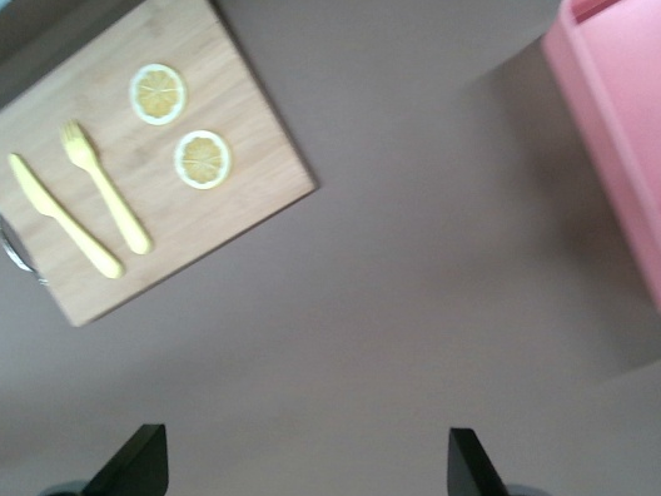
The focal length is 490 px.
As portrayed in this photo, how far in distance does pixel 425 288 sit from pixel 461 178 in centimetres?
11.9

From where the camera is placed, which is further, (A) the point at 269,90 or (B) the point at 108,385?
(B) the point at 108,385

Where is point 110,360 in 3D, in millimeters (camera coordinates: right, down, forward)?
(-265, 135, 585)

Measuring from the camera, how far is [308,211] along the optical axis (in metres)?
0.510

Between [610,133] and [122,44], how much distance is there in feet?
1.509

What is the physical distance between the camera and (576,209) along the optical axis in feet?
1.528

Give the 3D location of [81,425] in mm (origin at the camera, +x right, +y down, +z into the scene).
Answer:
(-314, 224, 611)

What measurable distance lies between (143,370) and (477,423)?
39.3 centimetres

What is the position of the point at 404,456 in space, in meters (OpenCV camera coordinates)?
(0.085, 0.239, 0.545)

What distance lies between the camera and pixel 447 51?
45.9cm

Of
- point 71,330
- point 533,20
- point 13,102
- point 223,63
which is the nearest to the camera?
point 533,20

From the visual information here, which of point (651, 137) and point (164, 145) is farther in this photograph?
point (164, 145)

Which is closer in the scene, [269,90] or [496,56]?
[496,56]

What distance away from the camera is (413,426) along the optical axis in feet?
1.759

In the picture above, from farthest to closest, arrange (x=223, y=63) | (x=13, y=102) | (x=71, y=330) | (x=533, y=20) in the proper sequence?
(x=71, y=330) → (x=13, y=102) → (x=223, y=63) → (x=533, y=20)

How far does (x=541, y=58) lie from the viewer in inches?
17.55

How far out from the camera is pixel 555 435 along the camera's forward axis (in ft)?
1.679

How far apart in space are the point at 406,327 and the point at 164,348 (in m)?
0.283

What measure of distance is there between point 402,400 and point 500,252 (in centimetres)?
19.4

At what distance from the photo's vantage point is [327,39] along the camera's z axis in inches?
18.68

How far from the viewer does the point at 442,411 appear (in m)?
0.527

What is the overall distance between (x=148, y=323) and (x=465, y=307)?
0.360 metres

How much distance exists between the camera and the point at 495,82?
457 millimetres
